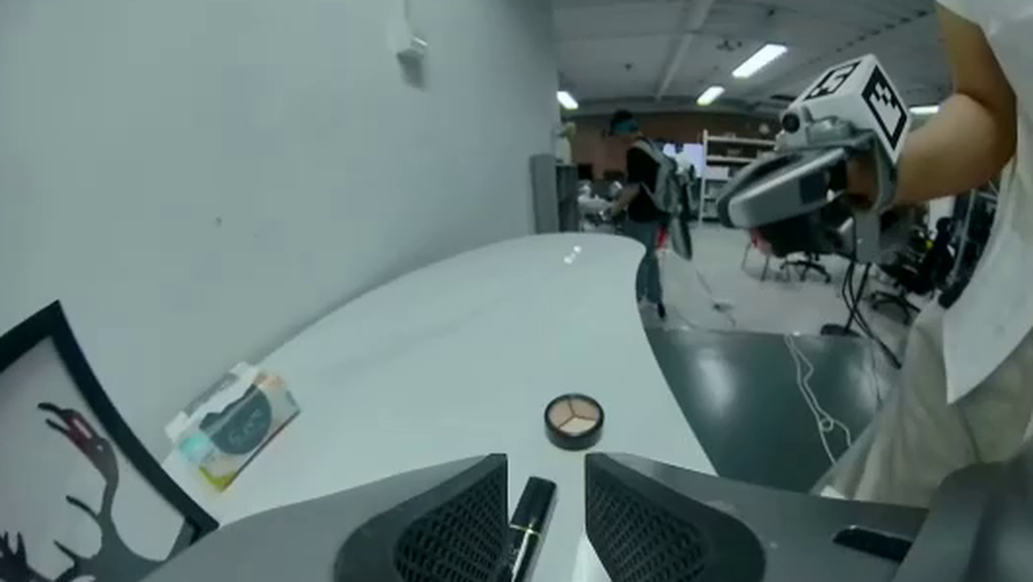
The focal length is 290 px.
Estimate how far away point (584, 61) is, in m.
3.399
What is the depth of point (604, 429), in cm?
23.4
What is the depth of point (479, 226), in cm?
104.7
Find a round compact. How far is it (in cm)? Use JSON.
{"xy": [576, 419], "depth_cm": 22.6}
